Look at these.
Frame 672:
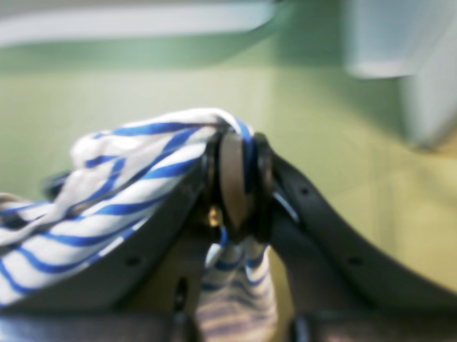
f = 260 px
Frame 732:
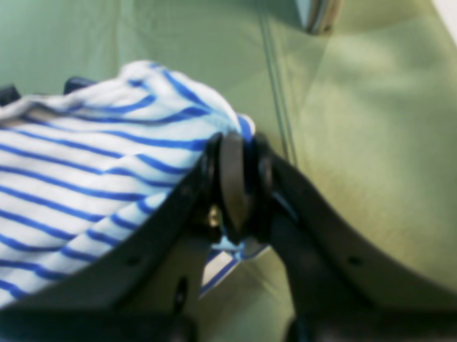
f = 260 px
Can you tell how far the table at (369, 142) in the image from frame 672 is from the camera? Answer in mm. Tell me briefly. 280 mm.
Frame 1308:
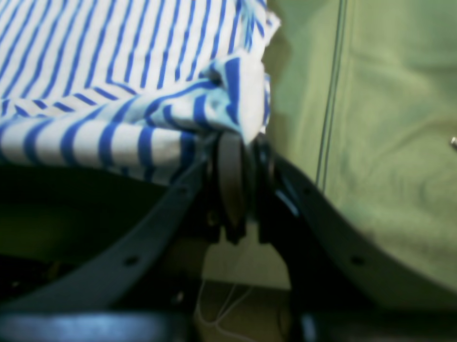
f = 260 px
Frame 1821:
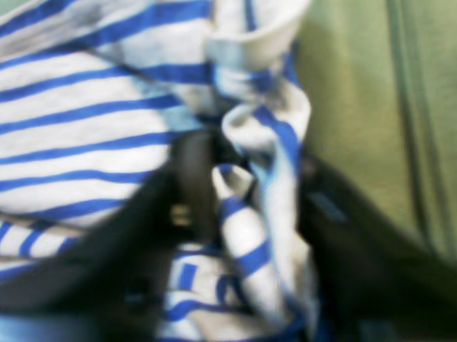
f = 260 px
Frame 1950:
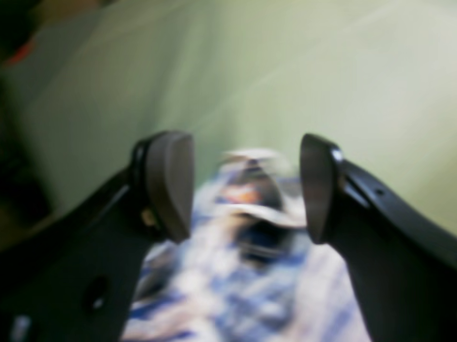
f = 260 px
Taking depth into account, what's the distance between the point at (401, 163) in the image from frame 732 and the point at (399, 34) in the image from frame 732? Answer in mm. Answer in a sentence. It's about 126 mm.
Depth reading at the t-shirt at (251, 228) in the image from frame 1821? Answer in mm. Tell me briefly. Approximately 86 mm.
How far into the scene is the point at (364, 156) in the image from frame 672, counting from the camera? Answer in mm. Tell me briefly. Close to 273 mm.
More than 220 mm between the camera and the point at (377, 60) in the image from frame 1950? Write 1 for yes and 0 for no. 1
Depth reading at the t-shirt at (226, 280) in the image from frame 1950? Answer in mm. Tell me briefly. About 228 mm.
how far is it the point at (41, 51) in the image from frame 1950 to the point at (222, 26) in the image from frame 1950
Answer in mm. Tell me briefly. Around 286 mm, point to point.
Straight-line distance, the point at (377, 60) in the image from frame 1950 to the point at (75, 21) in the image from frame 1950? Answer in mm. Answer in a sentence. It comes to 486 mm.
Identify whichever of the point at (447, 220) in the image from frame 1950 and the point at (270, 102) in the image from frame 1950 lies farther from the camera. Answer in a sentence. The point at (270, 102) in the image from frame 1950 lies farther out.
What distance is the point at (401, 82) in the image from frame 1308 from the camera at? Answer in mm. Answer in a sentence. The point at (401, 82) in the image from frame 1308 sits about 272 mm away.
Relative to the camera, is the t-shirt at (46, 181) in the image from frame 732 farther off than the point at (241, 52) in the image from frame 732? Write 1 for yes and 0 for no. 0
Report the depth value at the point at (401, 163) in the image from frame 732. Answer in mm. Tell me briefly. Close to 196 mm.
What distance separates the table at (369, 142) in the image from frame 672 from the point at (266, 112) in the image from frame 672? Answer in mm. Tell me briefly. roughly 124 mm
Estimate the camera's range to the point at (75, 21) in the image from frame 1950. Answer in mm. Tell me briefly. Approximately 453 mm.
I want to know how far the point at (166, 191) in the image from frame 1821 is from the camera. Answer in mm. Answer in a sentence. I'd estimate 83 mm.
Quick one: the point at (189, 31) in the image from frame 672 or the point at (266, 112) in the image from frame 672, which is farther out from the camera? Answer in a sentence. I'd go with the point at (189, 31) in the image from frame 672.
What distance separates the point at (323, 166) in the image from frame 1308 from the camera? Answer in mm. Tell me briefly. Approximately 241 mm.
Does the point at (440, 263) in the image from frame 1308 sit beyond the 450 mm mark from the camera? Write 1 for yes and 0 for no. 0
